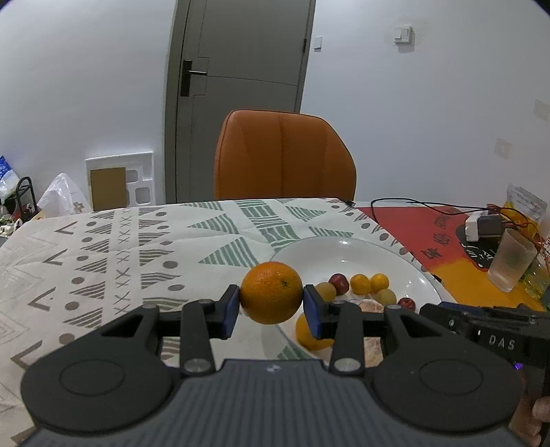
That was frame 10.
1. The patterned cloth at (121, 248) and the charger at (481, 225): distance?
Approx. 72 centimeters.
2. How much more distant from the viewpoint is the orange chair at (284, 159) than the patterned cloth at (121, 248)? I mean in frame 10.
Approx. 46 centimeters.
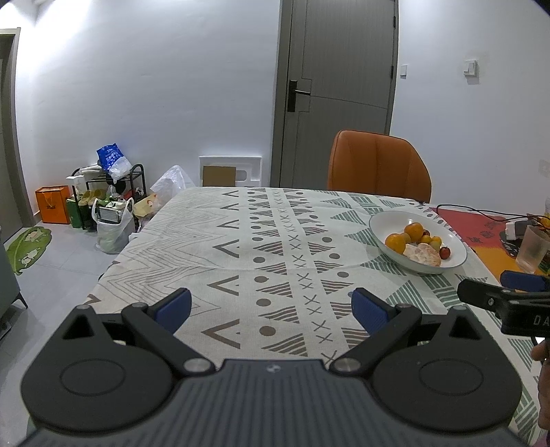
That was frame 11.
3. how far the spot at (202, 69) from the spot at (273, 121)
Approx. 64 centimeters.
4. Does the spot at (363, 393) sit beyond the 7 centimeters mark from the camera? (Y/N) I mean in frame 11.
N.
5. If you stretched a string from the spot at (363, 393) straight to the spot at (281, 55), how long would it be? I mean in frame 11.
Approx. 188 centimeters.
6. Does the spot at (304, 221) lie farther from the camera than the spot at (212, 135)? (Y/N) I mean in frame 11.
N.
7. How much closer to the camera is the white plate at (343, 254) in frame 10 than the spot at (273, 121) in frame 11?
137 centimeters.
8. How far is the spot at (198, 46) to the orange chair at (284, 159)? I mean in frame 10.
Approx. 107 centimeters.
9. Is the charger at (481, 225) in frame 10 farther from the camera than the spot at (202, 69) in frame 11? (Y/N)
N.
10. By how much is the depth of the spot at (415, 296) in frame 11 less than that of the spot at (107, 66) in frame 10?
70 centimeters.
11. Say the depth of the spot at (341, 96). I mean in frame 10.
Approx. 123 centimeters.
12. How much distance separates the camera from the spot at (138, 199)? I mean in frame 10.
Approx. 148 centimeters.
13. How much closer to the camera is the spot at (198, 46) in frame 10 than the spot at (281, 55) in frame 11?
29 centimeters.
